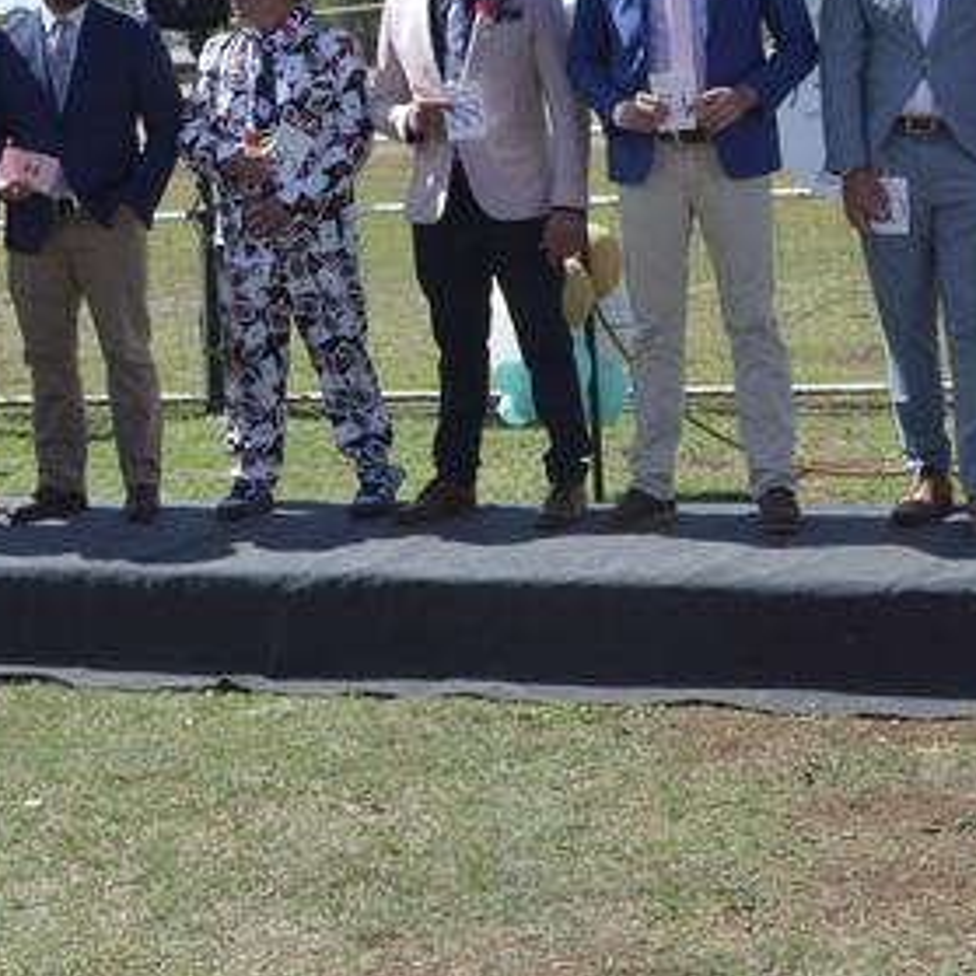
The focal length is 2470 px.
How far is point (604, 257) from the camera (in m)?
9.547
